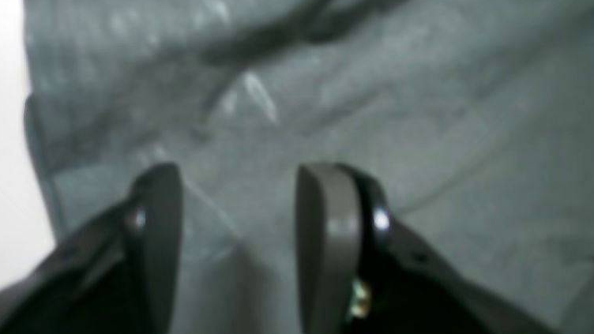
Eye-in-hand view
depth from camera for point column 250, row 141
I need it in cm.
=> 16.4 centimetres from the camera.
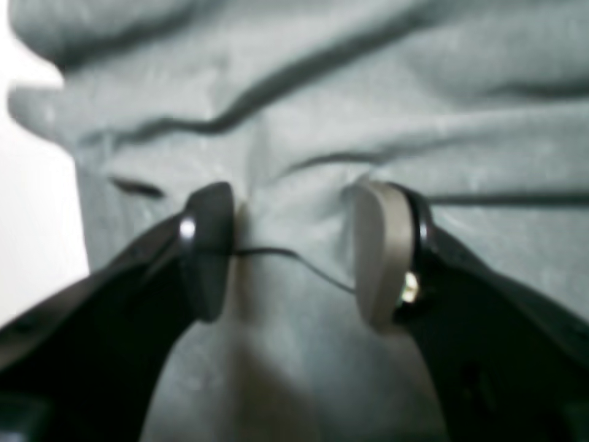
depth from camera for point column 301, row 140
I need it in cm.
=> 11.6 centimetres from the camera.
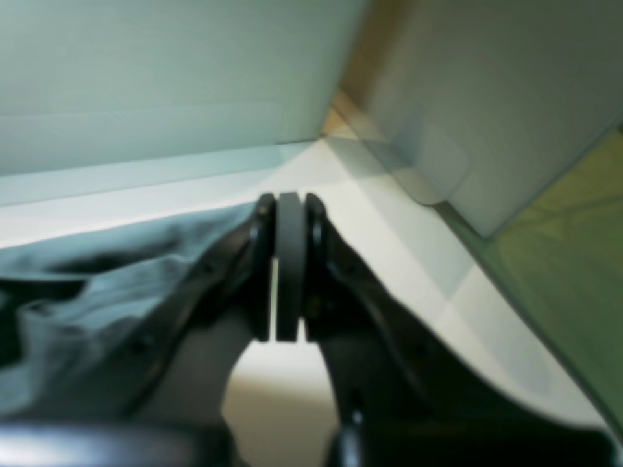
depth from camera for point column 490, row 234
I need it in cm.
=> 63.7 centimetres from the camera.
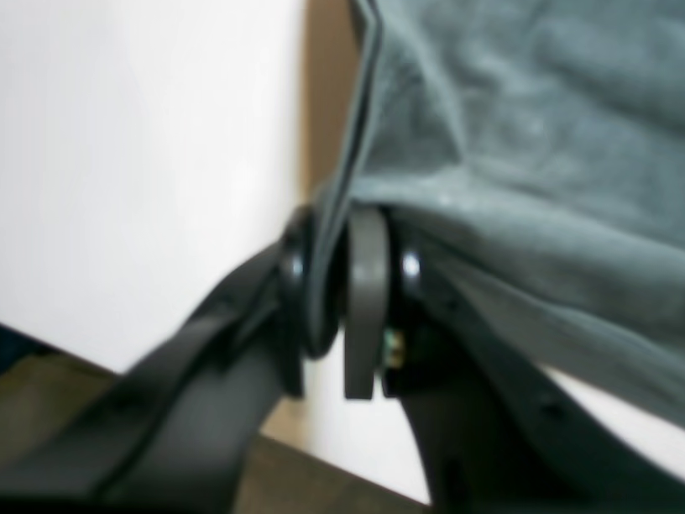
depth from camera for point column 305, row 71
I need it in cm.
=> 15.9 centimetres from the camera.
